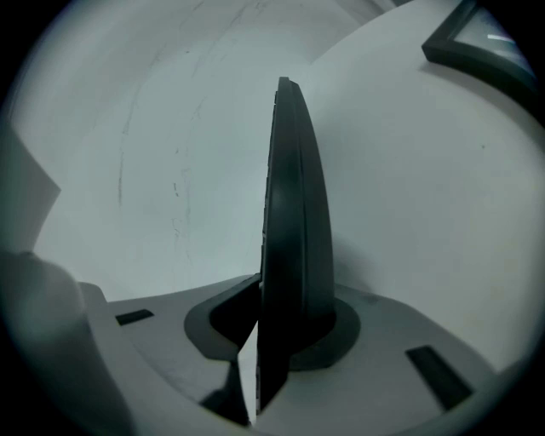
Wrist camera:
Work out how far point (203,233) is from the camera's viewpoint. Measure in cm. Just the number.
25.1

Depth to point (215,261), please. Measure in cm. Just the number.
28.6

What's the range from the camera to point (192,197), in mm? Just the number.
218

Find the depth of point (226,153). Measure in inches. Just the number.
8.3

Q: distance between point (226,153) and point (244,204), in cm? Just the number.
10.3

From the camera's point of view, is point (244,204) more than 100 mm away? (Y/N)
Y.

